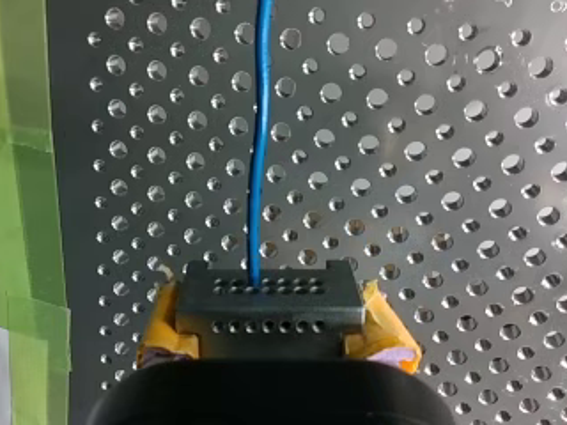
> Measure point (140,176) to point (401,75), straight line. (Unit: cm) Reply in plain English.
Point (140,176) and point (401,75) are 13.3 cm apart.
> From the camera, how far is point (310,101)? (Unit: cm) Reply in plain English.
The image puts point (310,101) at a depth of 23.7 cm.
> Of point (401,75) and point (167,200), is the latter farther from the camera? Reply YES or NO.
YES
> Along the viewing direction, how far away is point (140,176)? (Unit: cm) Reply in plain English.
Point (140,176) appears at a camera distance of 26.6 cm.
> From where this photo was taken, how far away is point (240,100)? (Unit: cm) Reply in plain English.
The distance from the camera to point (240,100) is 24.3 cm.
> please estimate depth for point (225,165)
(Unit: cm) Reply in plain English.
The distance from the camera to point (225,165) comes out to 25.5 cm.
